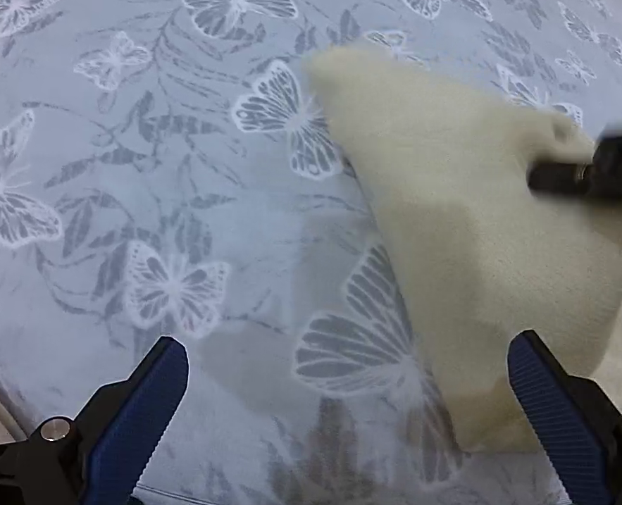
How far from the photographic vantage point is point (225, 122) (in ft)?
1.03

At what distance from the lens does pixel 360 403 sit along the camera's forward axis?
0.25 meters

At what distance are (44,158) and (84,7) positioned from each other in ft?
0.66

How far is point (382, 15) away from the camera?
0.41 meters

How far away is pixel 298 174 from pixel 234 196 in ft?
0.16

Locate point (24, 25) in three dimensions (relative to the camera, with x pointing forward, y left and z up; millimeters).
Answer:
(334, 307, 225)

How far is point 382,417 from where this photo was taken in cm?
24.4

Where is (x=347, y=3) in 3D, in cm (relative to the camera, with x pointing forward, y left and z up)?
(41.0, -3.6, 26.6)

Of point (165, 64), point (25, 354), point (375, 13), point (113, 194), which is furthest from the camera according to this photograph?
point (375, 13)

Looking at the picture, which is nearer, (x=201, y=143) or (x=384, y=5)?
(x=201, y=143)

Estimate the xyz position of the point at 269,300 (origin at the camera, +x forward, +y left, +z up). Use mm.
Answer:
(265, 26, -29)

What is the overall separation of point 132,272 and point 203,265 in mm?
46

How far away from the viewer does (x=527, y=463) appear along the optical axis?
0.24 metres

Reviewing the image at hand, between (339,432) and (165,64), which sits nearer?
(339,432)

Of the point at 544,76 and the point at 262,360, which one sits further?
the point at 544,76

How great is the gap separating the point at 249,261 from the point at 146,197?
0.279 ft

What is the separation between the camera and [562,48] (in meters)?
0.46

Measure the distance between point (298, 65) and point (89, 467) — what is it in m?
0.35

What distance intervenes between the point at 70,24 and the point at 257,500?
438 mm

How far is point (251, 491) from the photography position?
0.731 feet

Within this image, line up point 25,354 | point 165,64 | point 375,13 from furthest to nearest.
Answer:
point 375,13
point 165,64
point 25,354

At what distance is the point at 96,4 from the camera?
35.8 centimetres

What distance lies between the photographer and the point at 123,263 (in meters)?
0.26
